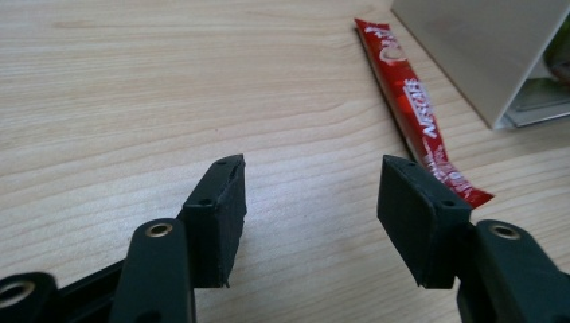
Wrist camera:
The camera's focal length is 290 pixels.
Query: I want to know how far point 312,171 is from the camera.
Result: ~137mm
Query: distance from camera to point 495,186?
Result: ~143mm
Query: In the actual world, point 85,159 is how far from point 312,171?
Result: ~101mm
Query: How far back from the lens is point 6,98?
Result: ~139mm
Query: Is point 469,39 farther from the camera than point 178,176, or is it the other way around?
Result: point 469,39
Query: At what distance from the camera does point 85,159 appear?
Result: ~127mm
